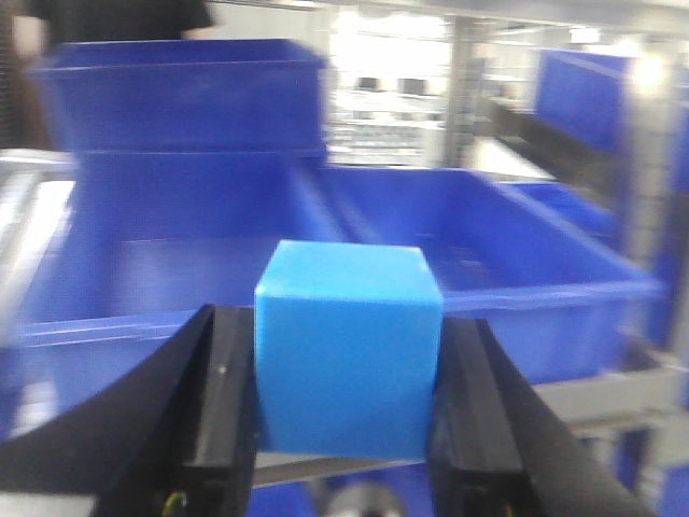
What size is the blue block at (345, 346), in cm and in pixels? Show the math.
True span ≈ 4.5 cm
Endpoints: (339, 457), (352, 243)
Apparent span = √((352 − 339)² + (457 − 243)²) = 214 px
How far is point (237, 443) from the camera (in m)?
0.085
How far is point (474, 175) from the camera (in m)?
0.986
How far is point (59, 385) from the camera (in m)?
0.491
